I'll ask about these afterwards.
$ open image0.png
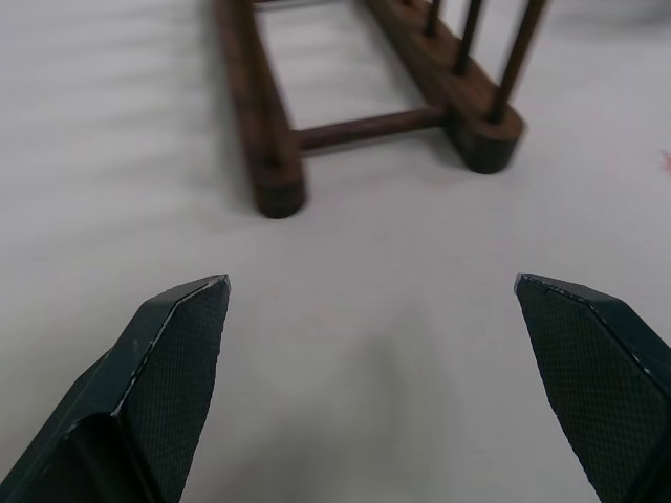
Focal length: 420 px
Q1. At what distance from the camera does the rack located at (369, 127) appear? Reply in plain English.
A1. The scene depth at the rack located at (369, 127) is 7.1 in.

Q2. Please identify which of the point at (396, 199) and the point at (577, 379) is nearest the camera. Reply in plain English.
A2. Weighing the point at (396, 199) against the point at (577, 379) for camera distance, the nearer is the point at (577, 379).

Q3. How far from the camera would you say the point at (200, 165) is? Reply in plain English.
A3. The distance from the camera to the point at (200, 165) comes out to 6.8 in.

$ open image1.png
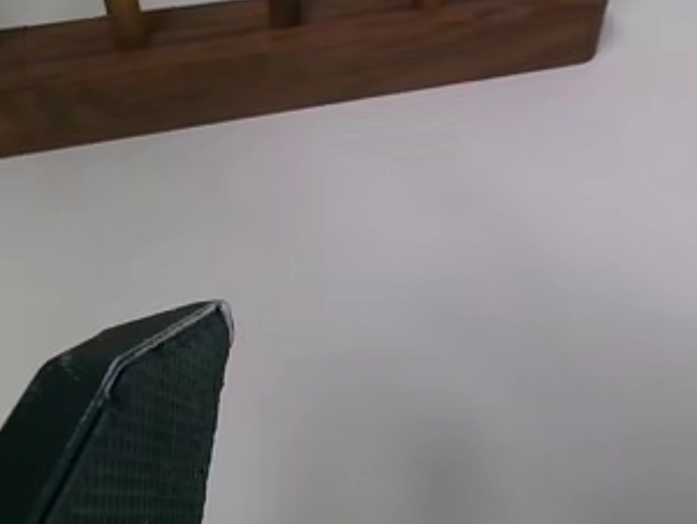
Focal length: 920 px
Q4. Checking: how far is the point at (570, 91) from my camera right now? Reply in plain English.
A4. Along the camera's viewing axis, the point at (570, 91) is 9.3 in out.

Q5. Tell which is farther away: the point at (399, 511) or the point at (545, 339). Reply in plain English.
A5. As for the point at (399, 511) and the point at (545, 339), the farther away is the point at (545, 339).

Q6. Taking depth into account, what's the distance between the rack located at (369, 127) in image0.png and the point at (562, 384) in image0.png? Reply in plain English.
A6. The actual distance between the rack located at (369, 127) in image0.png and the point at (562, 384) in image0.png is close to 5.1 in.

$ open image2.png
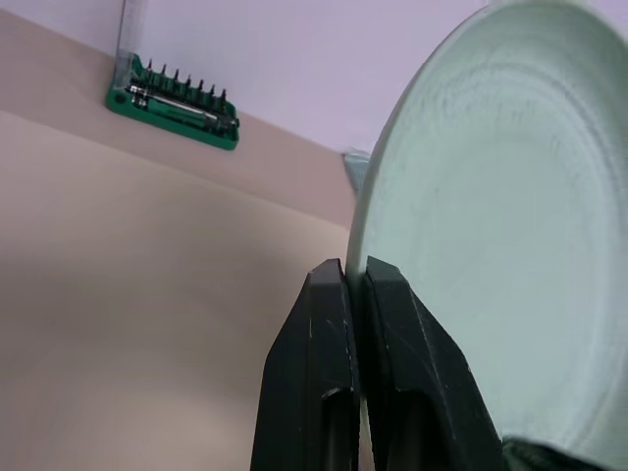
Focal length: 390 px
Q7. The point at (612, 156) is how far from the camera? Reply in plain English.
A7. The point at (612, 156) sits 7.0 in from the camera.

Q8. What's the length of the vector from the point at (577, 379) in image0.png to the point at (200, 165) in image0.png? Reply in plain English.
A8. Measured in 3D, the distance from the point at (577, 379) in image0.png to the point at (200, 165) in image0.png is 6.0 in.

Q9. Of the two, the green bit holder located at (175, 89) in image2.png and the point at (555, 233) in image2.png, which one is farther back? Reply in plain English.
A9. Ranking the green bit holder located at (175, 89) in image2.png and the point at (555, 233) in image2.png by depth, the farther comes out as the green bit holder located at (175, 89) in image2.png.

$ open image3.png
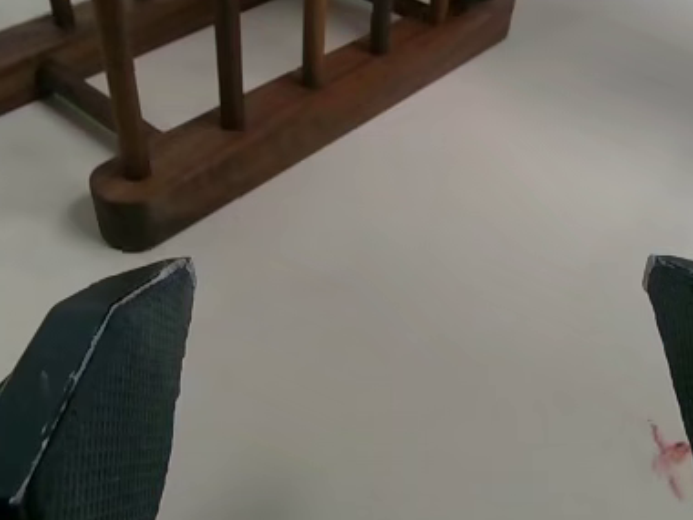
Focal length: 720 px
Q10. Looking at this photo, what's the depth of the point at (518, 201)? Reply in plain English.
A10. The point at (518, 201) appears at a camera distance of 9.3 in.

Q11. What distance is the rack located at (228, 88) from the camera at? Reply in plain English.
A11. The distance from the camera to the rack located at (228, 88) comes out to 8.5 in.

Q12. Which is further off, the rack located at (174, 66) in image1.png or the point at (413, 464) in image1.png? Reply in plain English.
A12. Depth comparison of the rack located at (174, 66) in image1.png and the point at (413, 464) in image1.png: the farther is the rack located at (174, 66) in image1.png.

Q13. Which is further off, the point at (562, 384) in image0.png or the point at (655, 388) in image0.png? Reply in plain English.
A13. Between the point at (562, 384) in image0.png and the point at (655, 388) in image0.png, the object deeper in the scene is the point at (562, 384) in image0.png.

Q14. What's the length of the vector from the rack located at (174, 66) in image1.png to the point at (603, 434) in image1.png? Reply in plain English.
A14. Straight-line distance, the rack located at (174, 66) in image1.png to the point at (603, 434) in image1.png: 5.1 in.

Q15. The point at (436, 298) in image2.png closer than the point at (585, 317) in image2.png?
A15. Yes.

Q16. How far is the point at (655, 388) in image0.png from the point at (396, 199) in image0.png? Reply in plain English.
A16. In the real scene, the point at (655, 388) in image0.png and the point at (396, 199) in image0.png are separated by 4.3 in, point to point.

